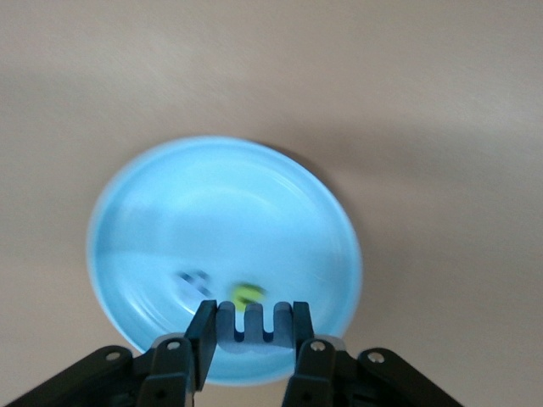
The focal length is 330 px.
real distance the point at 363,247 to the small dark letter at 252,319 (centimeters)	13.5
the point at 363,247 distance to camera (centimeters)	26.0
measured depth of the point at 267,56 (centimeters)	22.4
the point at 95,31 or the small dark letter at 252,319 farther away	point at 95,31
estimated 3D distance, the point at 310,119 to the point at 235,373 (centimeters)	21.3
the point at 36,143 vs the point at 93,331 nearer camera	point at 36,143
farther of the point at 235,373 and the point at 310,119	point at 235,373
